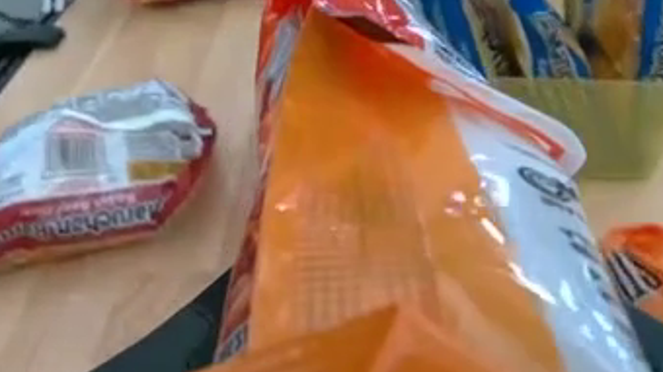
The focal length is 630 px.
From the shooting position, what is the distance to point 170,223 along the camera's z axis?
0.344m

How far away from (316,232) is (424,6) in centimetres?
24.0

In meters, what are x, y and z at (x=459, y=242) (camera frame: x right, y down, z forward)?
(0.014, 0.006, 0.069)

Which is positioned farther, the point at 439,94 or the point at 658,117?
the point at 658,117

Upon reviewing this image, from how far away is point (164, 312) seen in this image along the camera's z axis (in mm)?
300

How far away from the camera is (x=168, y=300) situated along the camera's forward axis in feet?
1.000

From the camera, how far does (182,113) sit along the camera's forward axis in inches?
13.70

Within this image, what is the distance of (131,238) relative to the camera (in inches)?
12.78

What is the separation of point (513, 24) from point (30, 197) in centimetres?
24.3

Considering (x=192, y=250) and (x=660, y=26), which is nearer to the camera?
(x=660, y=26)

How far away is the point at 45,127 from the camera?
34.0 centimetres

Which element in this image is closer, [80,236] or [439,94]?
[439,94]

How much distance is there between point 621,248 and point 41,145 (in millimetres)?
286

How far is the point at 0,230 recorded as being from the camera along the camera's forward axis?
0.306 metres

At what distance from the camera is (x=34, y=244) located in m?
0.313

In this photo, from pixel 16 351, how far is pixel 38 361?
0.51 inches

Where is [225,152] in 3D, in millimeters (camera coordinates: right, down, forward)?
(-65, -21, 388)
